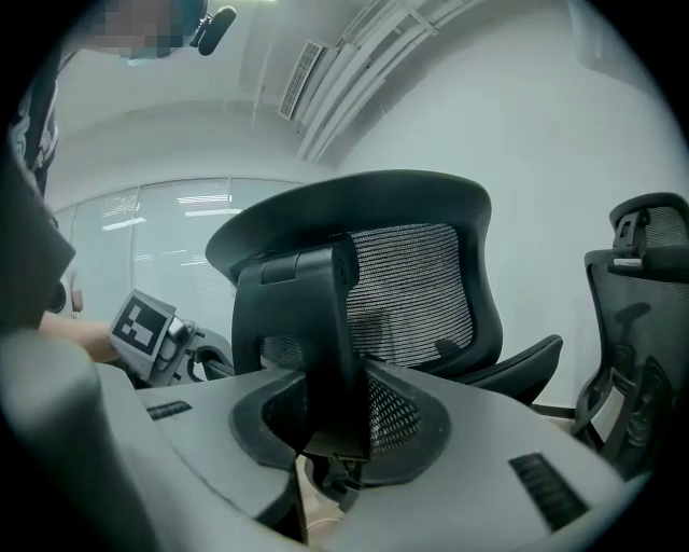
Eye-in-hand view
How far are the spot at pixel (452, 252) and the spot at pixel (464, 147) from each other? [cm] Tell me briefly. approx 125 centimetres
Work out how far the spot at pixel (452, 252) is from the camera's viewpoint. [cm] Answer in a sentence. Its depth is about 12 centimetres.
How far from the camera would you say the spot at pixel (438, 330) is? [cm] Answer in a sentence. The depth is 13 centimetres.
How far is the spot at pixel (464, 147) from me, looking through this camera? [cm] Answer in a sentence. The camera is 76 centimetres from the spot at pixel (464, 147).
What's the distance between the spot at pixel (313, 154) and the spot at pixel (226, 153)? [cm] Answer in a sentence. It's about 108 centimetres.
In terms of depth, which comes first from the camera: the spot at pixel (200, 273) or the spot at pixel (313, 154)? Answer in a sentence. That's the spot at pixel (200, 273).
